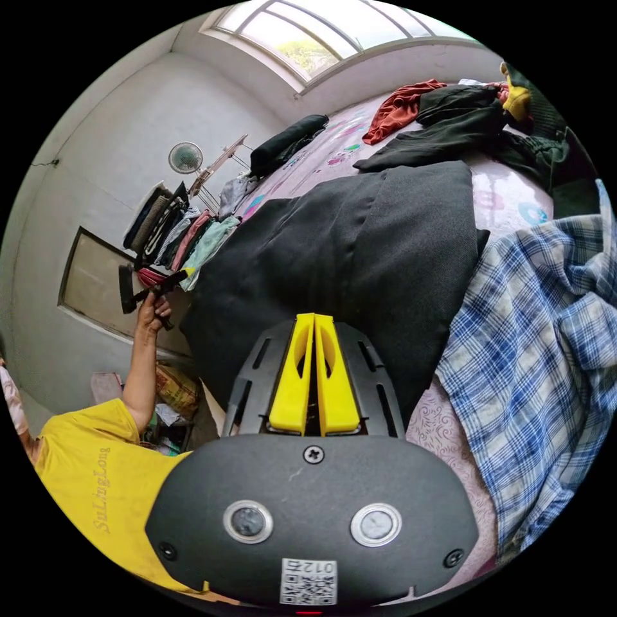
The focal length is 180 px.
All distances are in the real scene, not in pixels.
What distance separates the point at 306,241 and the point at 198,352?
294 mm

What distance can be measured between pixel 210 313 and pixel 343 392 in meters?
0.359

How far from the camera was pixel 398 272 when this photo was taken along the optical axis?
0.131 m

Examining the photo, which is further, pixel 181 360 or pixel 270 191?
pixel 181 360

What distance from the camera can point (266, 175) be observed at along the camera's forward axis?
1067 mm

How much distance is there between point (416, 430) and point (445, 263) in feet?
0.428

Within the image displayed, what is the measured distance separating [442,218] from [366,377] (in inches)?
6.13

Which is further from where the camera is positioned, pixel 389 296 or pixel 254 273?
pixel 254 273

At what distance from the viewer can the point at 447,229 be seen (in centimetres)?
11.8

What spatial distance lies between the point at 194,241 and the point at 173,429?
2.856 metres

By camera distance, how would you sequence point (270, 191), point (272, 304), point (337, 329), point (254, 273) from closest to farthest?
point (337, 329), point (272, 304), point (254, 273), point (270, 191)

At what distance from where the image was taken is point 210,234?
75.0 centimetres

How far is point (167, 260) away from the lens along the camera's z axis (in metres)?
0.881

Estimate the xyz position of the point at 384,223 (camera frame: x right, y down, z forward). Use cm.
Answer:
(7.6, -9.1, 16.2)

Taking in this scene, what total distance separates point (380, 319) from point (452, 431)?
4.25 inches

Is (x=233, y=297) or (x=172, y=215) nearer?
(x=233, y=297)

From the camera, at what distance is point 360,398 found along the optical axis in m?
0.066

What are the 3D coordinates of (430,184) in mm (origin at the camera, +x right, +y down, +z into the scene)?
(139, -148, 148)

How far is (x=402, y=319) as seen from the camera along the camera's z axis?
0.380 feet

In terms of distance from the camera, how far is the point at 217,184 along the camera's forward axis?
1.478m

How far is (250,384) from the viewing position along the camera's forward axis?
72 millimetres

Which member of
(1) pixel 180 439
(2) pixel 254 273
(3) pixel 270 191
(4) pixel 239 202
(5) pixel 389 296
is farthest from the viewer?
(1) pixel 180 439

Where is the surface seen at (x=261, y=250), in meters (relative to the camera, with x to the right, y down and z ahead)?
(-0.097, -0.126, 0.338)
